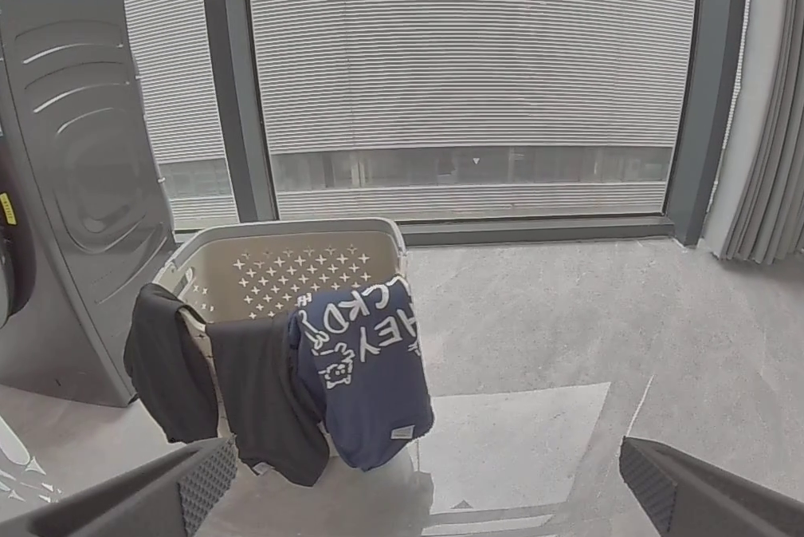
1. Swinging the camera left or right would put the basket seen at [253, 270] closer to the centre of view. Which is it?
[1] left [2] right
1
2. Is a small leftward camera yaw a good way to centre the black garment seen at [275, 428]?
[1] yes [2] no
1
